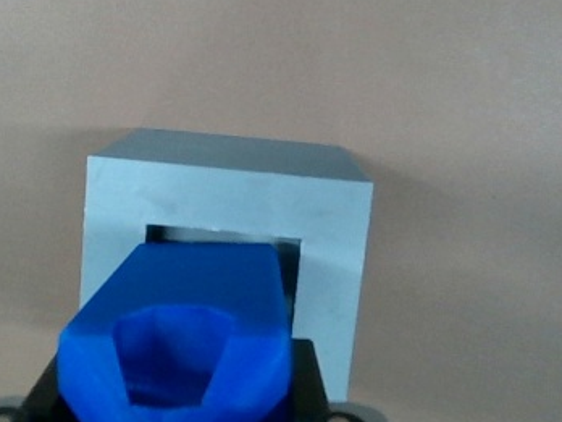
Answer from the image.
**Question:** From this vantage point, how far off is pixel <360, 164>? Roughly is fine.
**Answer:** About 27 cm.

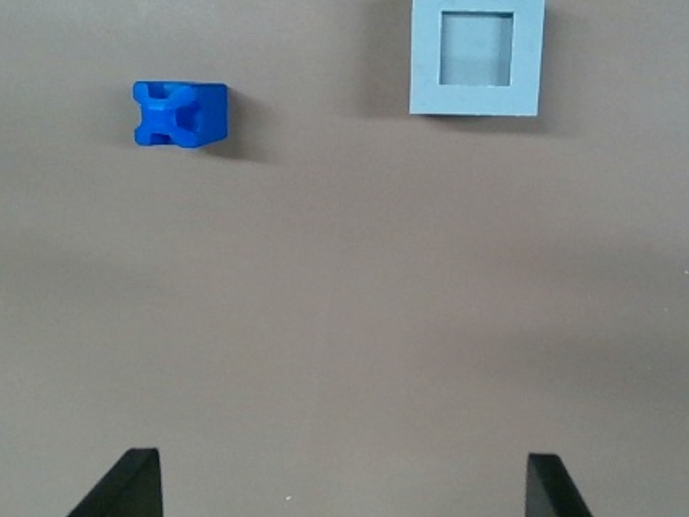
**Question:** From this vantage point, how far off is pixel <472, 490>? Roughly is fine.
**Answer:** About 60 cm.

